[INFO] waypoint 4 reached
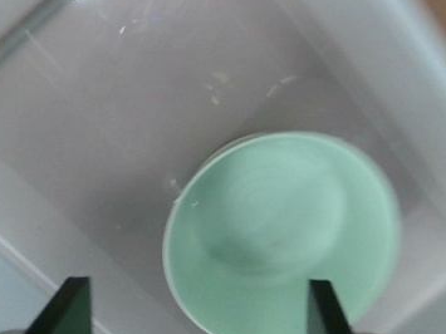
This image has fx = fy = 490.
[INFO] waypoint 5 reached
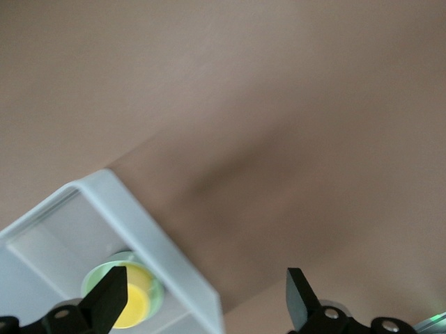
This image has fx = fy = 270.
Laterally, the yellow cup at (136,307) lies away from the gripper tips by 11.9 centimetres left.
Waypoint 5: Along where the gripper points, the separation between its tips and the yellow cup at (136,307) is 21.3 centimetres.
